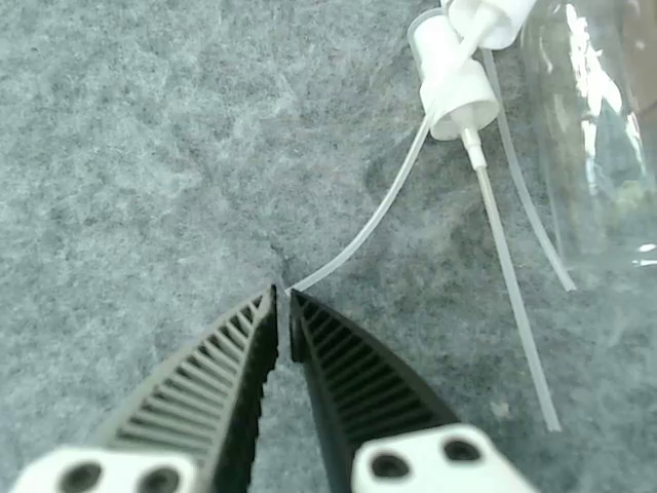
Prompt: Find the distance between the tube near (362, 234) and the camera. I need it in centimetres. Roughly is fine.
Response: Maybe 15 centimetres.

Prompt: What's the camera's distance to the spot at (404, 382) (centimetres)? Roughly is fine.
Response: I'd say 10 centimetres.

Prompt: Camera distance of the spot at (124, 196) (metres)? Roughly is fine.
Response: Close to 0.16 metres.

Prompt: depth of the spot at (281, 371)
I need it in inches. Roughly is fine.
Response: It's roughly 6 inches from the lens.

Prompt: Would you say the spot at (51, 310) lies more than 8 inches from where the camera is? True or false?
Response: False.

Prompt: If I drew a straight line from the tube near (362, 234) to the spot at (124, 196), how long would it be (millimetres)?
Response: Just about 83 millimetres.

